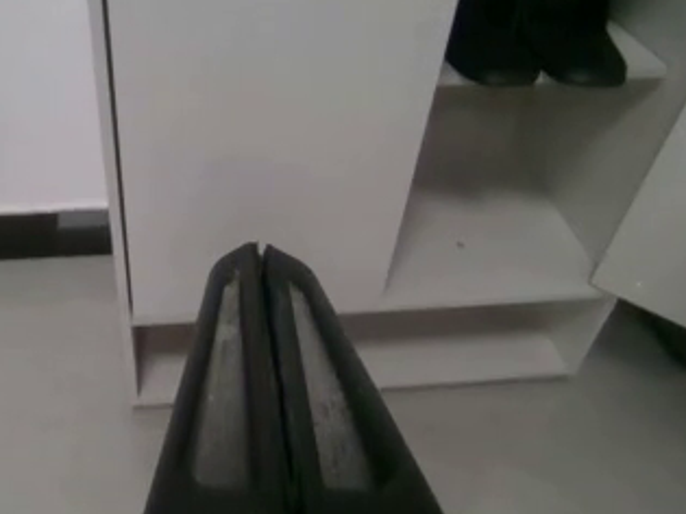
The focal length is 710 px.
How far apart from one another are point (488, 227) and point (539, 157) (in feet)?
0.513

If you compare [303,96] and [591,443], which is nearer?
[303,96]

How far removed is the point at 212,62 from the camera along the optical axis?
0.579 meters

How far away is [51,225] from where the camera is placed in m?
0.996

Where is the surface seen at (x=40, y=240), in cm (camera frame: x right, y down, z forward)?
(-45.5, -2.6, 100.5)

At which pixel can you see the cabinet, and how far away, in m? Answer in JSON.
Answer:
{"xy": [445, 351], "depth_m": 0.987}

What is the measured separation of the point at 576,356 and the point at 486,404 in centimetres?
13.1

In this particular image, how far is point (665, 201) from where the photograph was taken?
81.9 centimetres

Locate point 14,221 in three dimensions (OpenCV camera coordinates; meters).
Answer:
(-0.482, -0.055, 0.975)

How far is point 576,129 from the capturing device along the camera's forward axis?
0.981 meters

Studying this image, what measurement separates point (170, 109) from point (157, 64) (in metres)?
0.044

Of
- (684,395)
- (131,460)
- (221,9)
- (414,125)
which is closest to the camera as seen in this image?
(221,9)

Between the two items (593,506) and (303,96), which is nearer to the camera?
(303,96)

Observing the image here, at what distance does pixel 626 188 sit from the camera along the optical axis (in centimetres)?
87.5

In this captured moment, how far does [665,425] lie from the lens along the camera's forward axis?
39.27 inches

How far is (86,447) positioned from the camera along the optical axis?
81.7cm

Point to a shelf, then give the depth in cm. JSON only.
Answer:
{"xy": [630, 62], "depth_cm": 82.5}

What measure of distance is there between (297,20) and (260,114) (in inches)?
3.36

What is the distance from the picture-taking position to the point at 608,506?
2.943 feet
